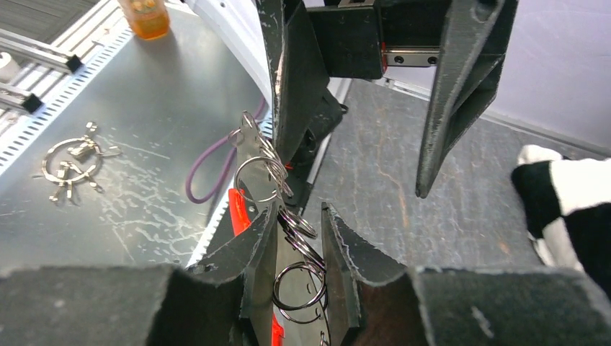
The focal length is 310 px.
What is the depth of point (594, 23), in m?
0.510
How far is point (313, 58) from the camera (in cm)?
19.2
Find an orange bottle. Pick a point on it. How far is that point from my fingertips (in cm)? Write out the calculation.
Where the fingertips would meet: pixel (300, 209), depth ≈ 15.0 cm
Orange bottle: pixel (147, 17), depth ≈ 59.8 cm
Ahead = object depth − fingertip depth = 59.8 − 15.0 = 44.8 cm
Right of the fingertips ≈ -30.2 cm
Down from the fingertips ≈ -32.0 cm
Straight-line distance = √(ahead² + right² + down²) = √(44.8² + (-30.2)² + (-32.0)²) = 62.8 cm
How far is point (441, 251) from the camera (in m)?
0.500
